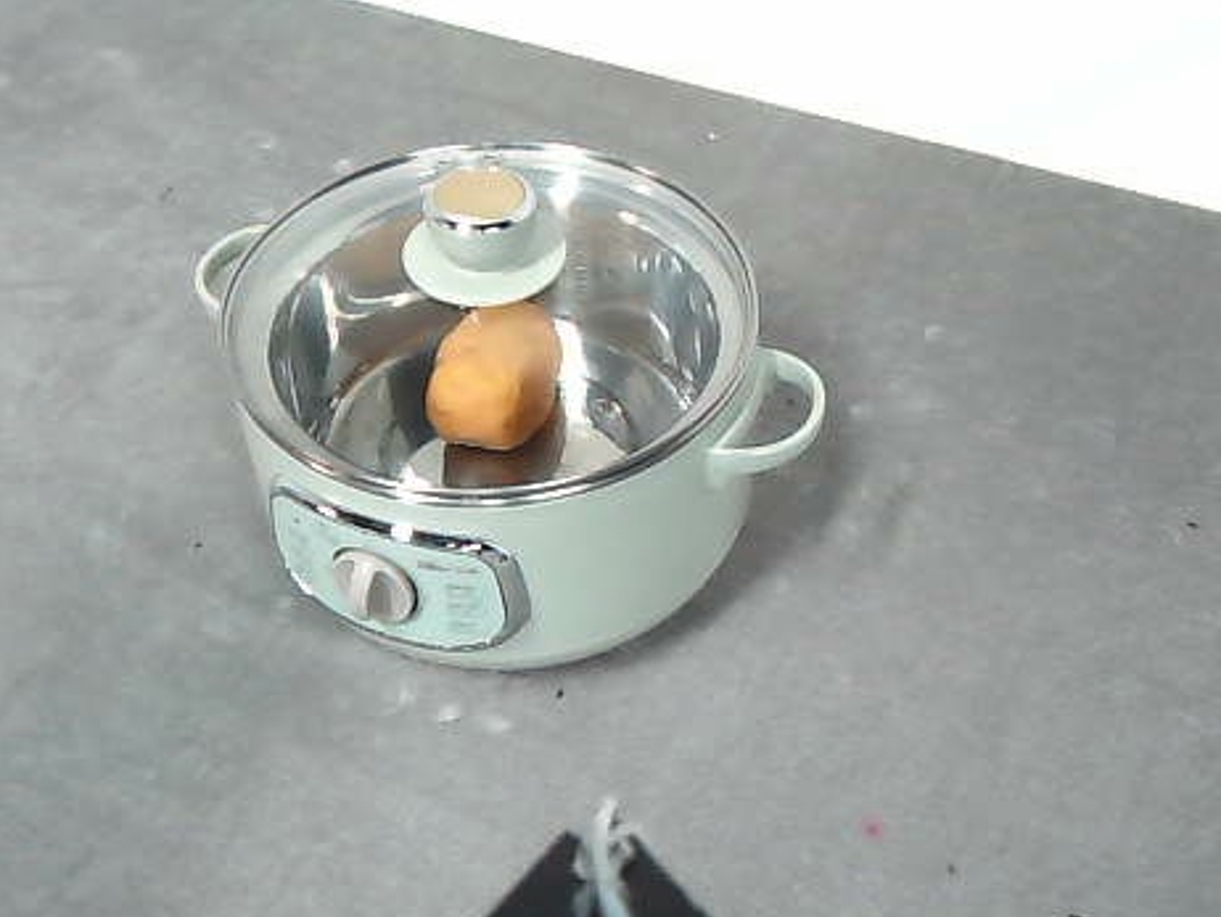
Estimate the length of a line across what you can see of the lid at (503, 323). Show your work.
Real span: about 24.1 cm
Opposite edges: (223, 323), (754, 323)
Span in pixels = 754 - 223 = 531 px
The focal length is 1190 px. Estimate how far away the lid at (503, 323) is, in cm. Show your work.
Depth = focal length * real span / span in pixels = 1190 * 24.1 / 531 = 54.0 cm
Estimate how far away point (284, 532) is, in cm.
53.9
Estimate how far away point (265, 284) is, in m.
0.562
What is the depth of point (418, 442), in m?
0.636
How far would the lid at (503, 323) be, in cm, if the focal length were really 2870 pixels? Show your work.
Depth = focal length * real span / span in pixels = 2870 * 24.1 / 531 = 130.3 cm
